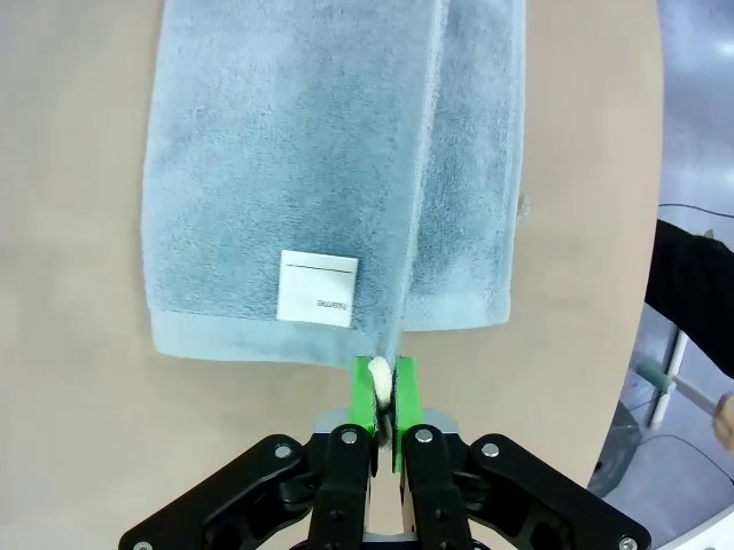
Distance between the small white rectangular tag seen at (319, 289) and the point at (592, 252) please
(in centimetres) Round it.

Roughly 16 centimeters

At what distance from the camera does the point at (592, 252) appear in centimetres? Round it.

Roughly 22 centimeters

Please tell me the depth of the small white rectangular tag seen at (319, 289) as seen from the camera. (in centimetres) Round it.

Roughly 19 centimeters

How much distance separates the camera from the point at (442, 212) in centimetres? Round it.

Roughly 19 centimeters

Is the point at (310, 50) in front of the point at (188, 346), as seen from the camera? (yes/no)

Yes

Find the distance between the point at (473, 38) and the camera. (in centimetres) Round it.

Roughly 17 centimeters

Where along the depth axis is the point at (96, 250), counting from the camera in centimetres? Round it.

Roughly 18 centimeters

